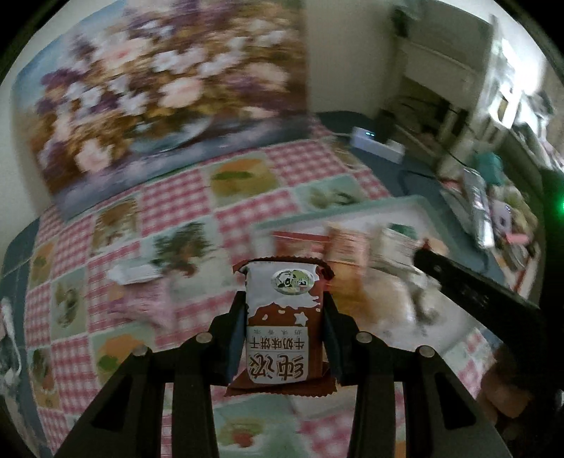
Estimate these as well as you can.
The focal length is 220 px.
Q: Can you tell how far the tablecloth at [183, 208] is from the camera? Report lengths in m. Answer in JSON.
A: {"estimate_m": 0.312}
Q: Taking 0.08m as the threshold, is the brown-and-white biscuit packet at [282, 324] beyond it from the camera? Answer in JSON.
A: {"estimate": true}
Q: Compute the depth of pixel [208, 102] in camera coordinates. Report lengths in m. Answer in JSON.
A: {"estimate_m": 0.304}
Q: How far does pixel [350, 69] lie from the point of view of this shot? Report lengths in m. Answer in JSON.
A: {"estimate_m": 0.407}
